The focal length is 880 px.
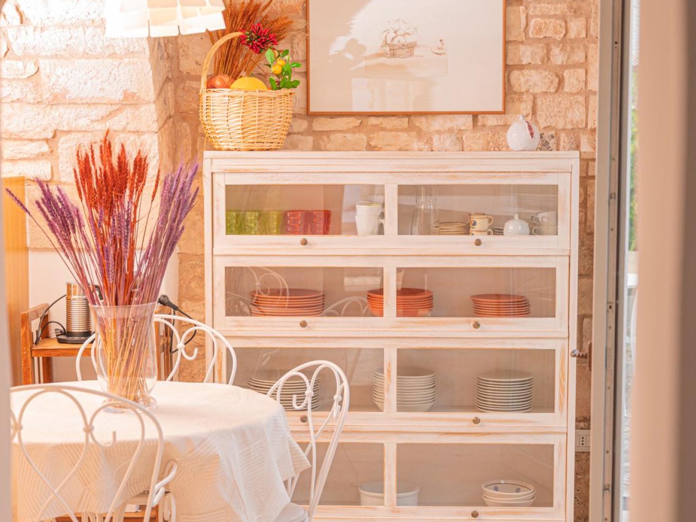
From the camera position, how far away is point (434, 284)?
3.59 metres

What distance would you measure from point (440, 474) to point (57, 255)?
1808 millimetres

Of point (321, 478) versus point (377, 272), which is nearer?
point (321, 478)

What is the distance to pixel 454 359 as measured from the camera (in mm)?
3643

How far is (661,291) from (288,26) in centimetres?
295

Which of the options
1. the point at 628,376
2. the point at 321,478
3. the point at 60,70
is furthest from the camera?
the point at 60,70

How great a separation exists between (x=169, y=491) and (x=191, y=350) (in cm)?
180

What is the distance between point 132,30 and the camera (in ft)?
8.38

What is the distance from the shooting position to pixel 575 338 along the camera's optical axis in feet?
11.4

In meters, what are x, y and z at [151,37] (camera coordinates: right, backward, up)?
(-0.76, -3.41, 0.87)

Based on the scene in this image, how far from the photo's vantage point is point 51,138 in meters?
3.50

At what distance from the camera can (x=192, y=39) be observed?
151 inches

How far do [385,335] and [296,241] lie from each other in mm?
527

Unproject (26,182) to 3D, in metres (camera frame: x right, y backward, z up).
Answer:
(-1.29, -3.52, 0.31)

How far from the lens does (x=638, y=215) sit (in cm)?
125

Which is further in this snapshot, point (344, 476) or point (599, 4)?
point (344, 476)

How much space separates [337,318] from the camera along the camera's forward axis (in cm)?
358

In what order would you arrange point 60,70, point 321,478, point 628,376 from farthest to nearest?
point 60,70 → point 321,478 → point 628,376

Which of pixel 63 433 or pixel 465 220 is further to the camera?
pixel 465 220

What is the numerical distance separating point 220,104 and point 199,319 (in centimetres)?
99

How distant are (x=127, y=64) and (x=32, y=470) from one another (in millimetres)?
1840

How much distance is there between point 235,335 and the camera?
3.56 meters

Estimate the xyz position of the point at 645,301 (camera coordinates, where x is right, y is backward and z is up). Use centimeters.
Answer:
(41, -119, -6)
